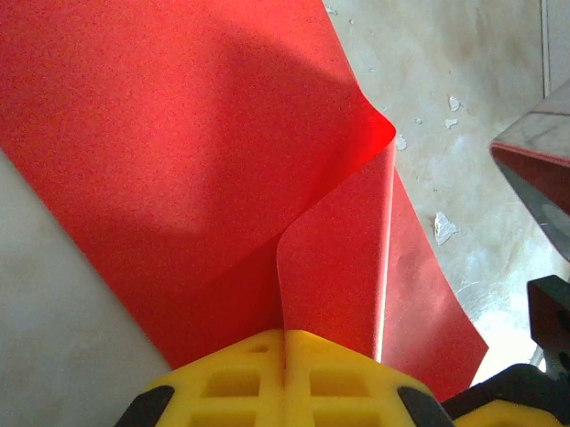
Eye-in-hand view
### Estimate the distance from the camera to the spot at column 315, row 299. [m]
Approximately 0.10 m

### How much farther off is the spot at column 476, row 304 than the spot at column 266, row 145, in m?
Approximately 0.07 m

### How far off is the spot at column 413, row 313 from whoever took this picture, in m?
Approximately 0.13 m

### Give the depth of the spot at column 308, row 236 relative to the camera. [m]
Approximately 0.10 m

